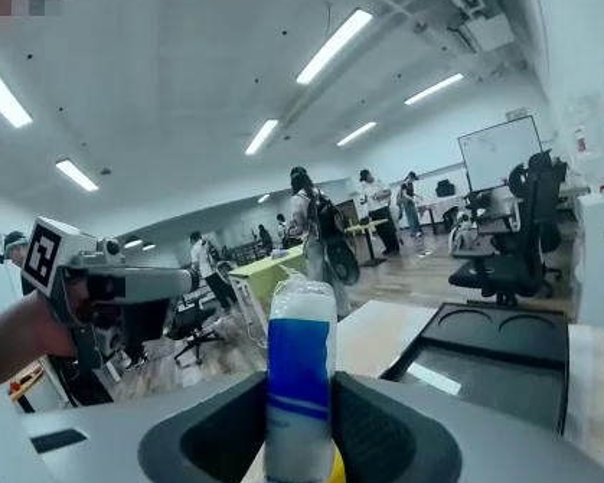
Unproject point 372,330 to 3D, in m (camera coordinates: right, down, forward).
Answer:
(0.170, 0.211, 0.479)

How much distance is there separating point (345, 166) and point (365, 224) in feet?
10.06

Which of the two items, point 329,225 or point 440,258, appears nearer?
point 329,225

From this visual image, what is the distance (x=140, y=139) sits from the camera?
3.54 meters

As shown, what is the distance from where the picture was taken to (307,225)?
2.09 meters

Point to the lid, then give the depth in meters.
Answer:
(493, 346), 0.205 meters

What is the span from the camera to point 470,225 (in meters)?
4.00

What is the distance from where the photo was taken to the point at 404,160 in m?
5.43

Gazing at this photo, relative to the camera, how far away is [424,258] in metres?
3.17

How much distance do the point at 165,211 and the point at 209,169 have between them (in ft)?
4.61

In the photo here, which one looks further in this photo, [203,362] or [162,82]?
[162,82]

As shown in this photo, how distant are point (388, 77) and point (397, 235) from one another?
3187mm

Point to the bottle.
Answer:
(300, 384)

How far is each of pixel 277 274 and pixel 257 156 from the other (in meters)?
4.00

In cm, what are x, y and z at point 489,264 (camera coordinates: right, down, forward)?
(125.5, 12.3, 119.2)

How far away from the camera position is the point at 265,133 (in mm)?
3743

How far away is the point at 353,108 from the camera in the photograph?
4.79m

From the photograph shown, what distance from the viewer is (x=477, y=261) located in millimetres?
1052
